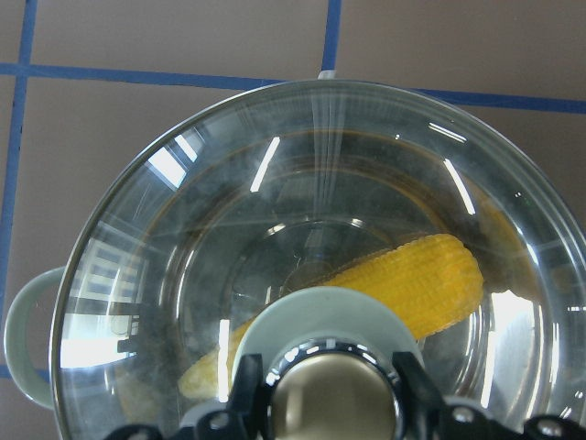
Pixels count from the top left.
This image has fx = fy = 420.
The z-distance from the camera to the spot at (279, 365) is one hundred thirty-seven millimetres.
In this image, the depth of the spot at (474, 274) is roughly two hundred twenty-three millimetres.
The spot at (133, 39) has a depth from the camera of three hundred thirty-two millimetres.
In camera coordinates, the spot at (222, 201) has a depth of two hundred thirty-six millimetres.
Measured in 3D, the distance from the spot at (83, 181) to the spot at (222, 201) is one hundred fifty-seven millimetres.
The spot at (256, 248) has a depth from the camera of two hundred fifty-eight millimetres.
